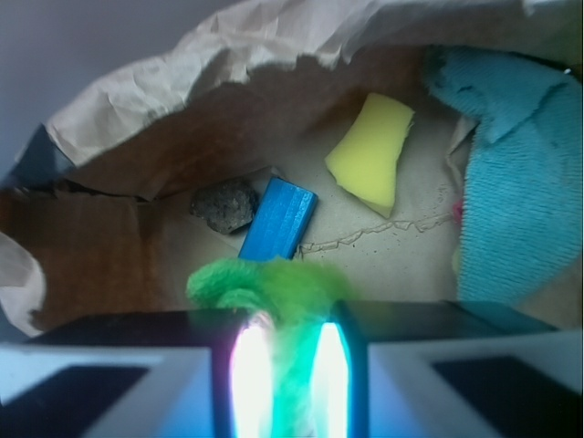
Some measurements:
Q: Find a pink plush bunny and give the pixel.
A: I can't answer that: there isn't a pink plush bunny in the photo.
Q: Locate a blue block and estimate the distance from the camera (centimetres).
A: x=278, y=220, 17.3 cm
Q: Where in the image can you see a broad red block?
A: I can't spot any broad red block.
